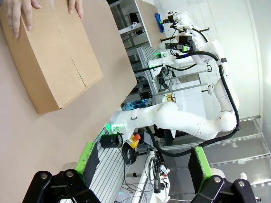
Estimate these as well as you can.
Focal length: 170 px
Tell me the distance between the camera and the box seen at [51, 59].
0.41 metres
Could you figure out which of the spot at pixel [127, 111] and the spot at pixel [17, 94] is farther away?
The spot at pixel [127, 111]
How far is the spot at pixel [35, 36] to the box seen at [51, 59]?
0.08 metres
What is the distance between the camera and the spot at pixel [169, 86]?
2.37 metres
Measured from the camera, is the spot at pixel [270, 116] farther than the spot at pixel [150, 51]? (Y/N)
Y
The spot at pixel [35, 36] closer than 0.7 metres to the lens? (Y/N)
Y
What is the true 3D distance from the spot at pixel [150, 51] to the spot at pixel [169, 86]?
0.58 metres
